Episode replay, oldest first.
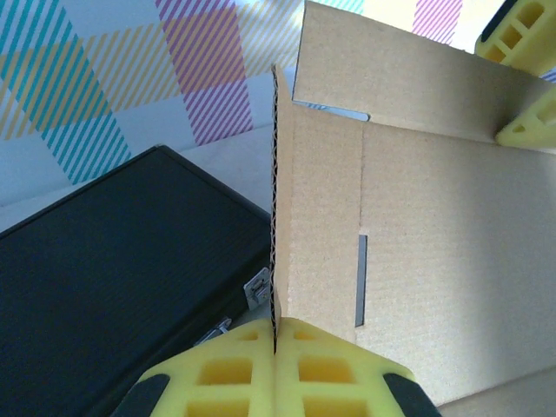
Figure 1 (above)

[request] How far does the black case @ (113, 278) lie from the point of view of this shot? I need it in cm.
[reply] It's about 26.4 cm away.
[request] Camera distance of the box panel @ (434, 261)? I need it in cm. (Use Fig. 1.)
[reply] Somewhere near 16.6 cm.
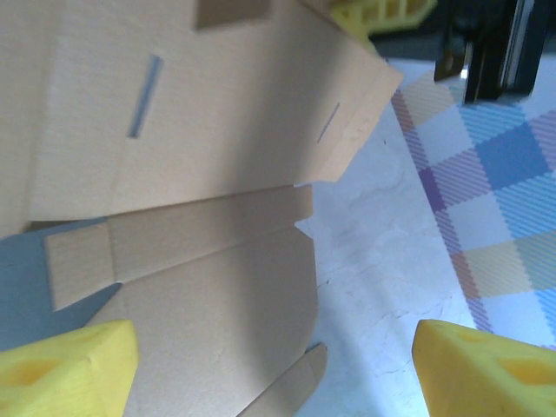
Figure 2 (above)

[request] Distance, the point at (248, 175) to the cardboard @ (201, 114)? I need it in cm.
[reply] 8.5 cm
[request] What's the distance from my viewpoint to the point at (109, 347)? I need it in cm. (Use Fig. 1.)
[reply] Approximately 22.7 cm.
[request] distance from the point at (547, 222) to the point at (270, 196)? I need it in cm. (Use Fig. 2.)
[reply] Roughly 48.7 cm.
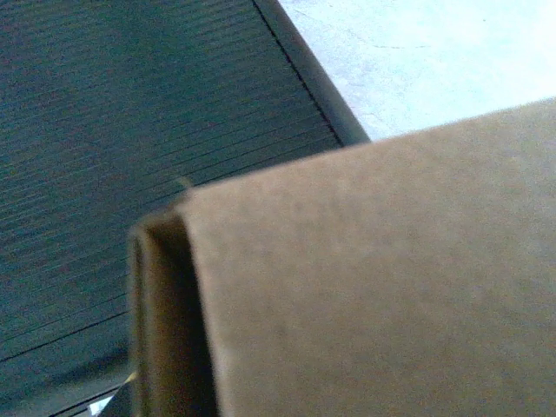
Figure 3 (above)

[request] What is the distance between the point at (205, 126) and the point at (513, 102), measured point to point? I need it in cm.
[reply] 18.7 cm or so.
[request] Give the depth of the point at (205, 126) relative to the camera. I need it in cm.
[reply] Around 11.2 cm.
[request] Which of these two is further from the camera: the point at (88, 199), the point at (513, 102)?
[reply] It's the point at (513, 102).
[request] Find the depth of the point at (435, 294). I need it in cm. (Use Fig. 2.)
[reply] Roughly 52.9 cm from the viewpoint.
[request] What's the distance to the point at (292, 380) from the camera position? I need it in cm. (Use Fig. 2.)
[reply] Approximately 35.0 cm.
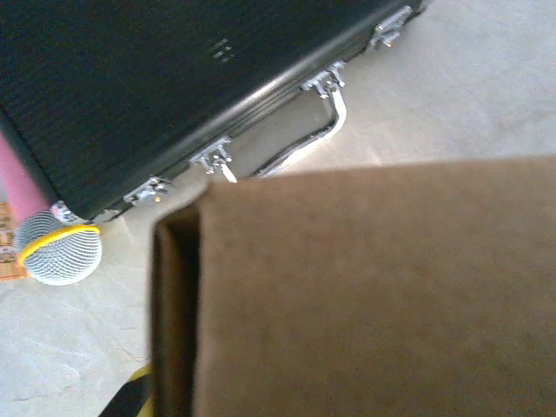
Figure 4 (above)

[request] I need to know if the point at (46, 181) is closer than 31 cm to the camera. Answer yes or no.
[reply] yes
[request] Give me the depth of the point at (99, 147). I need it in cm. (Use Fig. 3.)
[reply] The camera is 10.9 cm from the point at (99, 147).
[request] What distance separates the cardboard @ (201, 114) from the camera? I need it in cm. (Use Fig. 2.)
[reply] Roughly 18.7 cm from the viewpoint.
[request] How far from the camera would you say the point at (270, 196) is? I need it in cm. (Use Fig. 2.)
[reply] Its depth is about 31.8 cm.
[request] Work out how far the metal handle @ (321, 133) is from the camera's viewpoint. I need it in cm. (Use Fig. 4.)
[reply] It's about 25.5 cm away.
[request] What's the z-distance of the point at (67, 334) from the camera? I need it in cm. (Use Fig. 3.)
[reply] The camera is 8.5 cm from the point at (67, 334).
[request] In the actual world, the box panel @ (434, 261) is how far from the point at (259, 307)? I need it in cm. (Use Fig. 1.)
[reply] Close to 18.2 cm.
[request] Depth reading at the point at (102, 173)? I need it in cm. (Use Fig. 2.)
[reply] Looks like 16.3 cm.
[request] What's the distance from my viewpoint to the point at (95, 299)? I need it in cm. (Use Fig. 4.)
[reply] It's 26.9 cm away.
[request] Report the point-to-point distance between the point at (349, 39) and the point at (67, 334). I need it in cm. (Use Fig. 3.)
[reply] Close to 22.4 cm.
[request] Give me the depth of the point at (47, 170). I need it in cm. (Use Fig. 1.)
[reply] The point at (47, 170) sits about 43.3 cm away.
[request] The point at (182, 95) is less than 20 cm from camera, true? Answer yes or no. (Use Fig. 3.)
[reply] yes
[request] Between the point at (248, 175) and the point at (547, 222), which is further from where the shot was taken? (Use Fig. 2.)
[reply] The point at (547, 222) is deeper.
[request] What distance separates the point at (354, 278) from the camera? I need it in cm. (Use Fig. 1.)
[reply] Somewhere near 14.7 cm.
